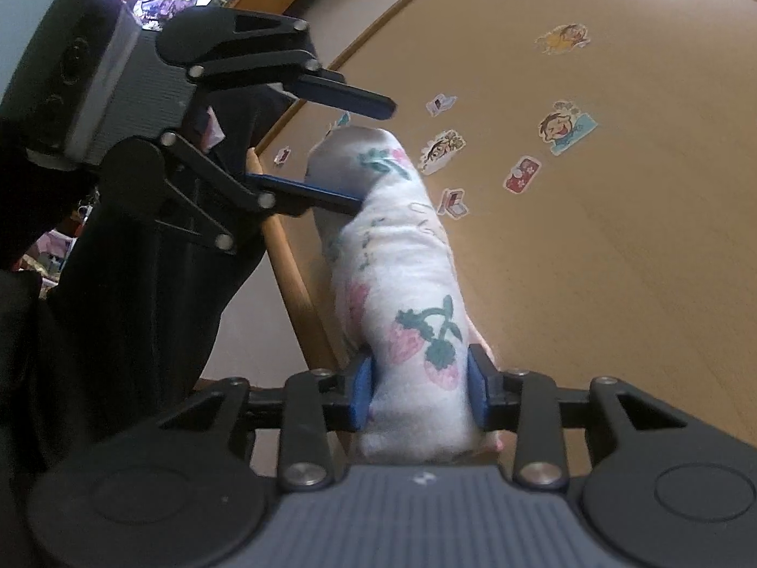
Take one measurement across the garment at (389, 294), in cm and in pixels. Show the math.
Actual size ≈ 4.8 cm
Opposite edges: (335, 303), (457, 284)
Apparent size = sqrt((457 - 335)^2 + (303 - 284)^2) = 123 px
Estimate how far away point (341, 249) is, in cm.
16.2
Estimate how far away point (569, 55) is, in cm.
20.7
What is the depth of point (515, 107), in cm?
21.5
